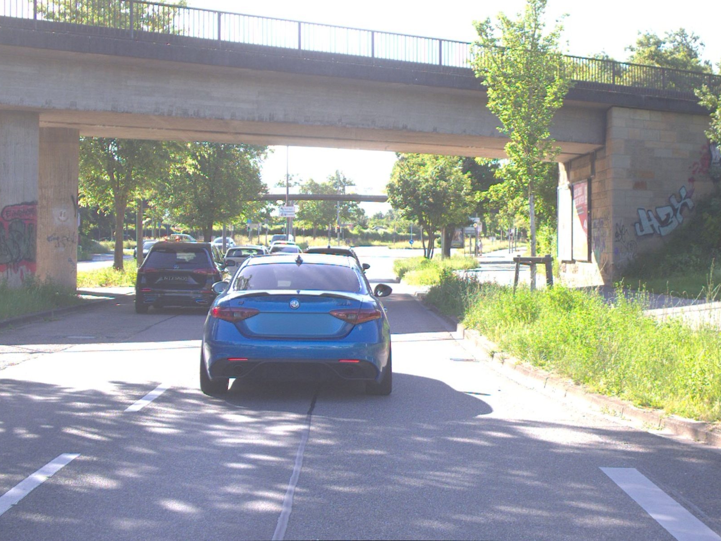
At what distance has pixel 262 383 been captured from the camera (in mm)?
14120

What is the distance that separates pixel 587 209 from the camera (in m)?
55.3

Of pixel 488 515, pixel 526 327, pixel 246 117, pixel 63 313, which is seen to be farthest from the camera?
pixel 246 117

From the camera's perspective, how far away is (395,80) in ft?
132

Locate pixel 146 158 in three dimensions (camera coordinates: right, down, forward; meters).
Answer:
(-7.65, -3.99, 55.11)

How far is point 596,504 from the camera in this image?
9274 mm

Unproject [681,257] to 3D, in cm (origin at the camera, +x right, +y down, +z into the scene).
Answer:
(937, -37, 4510)

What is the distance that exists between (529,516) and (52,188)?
1138 inches

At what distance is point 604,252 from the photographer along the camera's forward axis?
51.4 meters

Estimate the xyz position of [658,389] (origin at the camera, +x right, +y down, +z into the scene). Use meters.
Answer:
(2.75, 1.09, 14.30)

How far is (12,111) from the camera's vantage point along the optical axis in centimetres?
3571

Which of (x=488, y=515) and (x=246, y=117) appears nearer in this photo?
(x=488, y=515)

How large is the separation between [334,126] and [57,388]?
26.4m

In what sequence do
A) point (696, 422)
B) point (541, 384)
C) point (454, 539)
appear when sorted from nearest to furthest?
point (454, 539)
point (696, 422)
point (541, 384)

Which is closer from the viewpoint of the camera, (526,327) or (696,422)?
(696,422)

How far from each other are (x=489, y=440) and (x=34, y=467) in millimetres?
3705

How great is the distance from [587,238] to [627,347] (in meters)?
40.1

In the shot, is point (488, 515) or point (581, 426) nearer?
point (488, 515)

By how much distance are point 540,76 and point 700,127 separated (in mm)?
23840

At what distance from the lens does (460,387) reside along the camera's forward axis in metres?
17.2

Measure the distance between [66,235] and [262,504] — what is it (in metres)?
33.0

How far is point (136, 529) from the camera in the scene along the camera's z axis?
8223 millimetres

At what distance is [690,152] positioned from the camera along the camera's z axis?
4928 centimetres
